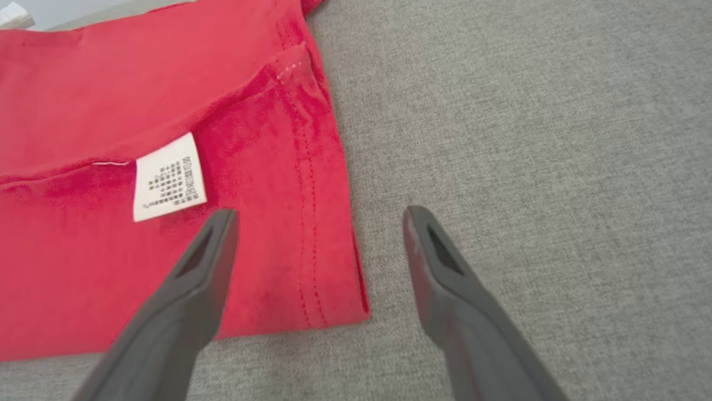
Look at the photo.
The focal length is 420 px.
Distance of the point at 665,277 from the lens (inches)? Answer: The point at 665,277 sits 4.8 in from the camera.
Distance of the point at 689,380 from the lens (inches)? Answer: The point at 689,380 sits 4.3 in from the camera.
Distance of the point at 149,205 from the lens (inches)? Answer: The point at 149,205 sits 6.1 in from the camera.
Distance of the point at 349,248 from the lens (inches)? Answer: The point at 349,248 sits 5.6 in from the camera.
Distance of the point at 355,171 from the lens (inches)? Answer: The point at 355,171 sits 6.5 in from the camera.
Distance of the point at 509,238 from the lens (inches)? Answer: The point at 509,238 sits 5.4 in from the camera.
